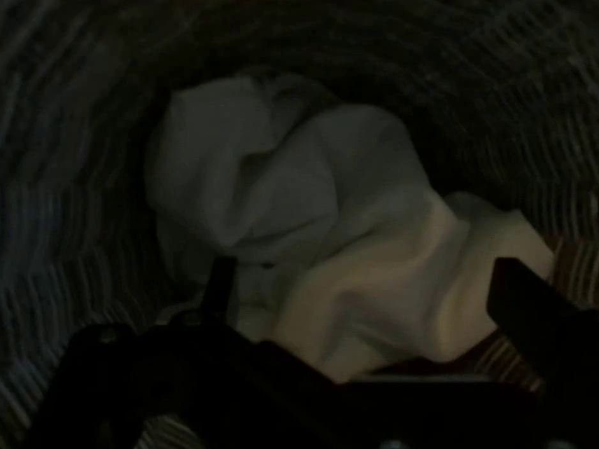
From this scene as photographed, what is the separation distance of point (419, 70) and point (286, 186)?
9.5 centimetres

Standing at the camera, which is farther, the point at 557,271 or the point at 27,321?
the point at 557,271

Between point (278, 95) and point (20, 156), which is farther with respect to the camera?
point (278, 95)

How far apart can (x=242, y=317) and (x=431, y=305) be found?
0.108m

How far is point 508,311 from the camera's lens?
0.499 ft

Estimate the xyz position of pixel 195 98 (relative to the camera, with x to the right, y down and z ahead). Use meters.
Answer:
(-0.048, -0.058, 0.213)

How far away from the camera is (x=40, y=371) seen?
0.607ft

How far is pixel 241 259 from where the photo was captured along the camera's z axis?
281 mm

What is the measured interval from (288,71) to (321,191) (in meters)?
0.072

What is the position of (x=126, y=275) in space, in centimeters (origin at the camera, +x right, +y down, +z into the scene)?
(-10.0, 2.9, 26.5)

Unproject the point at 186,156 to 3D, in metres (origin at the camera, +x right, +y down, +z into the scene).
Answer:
(-0.057, -0.034, 0.231)

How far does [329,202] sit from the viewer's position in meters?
0.265

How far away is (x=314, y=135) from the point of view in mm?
276

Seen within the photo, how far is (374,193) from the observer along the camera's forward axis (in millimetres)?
256

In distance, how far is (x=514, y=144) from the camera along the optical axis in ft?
0.816

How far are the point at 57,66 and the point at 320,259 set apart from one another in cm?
16.4

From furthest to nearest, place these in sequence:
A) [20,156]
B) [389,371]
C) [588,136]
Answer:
1. [389,371]
2. [588,136]
3. [20,156]

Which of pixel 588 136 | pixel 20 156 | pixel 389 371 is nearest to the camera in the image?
pixel 20 156

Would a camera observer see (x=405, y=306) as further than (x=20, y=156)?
Yes

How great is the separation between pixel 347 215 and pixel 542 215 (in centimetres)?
9.8

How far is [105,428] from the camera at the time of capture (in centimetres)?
7.9

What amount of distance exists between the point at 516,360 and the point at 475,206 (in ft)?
0.269

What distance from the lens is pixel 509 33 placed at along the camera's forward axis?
20.4 cm
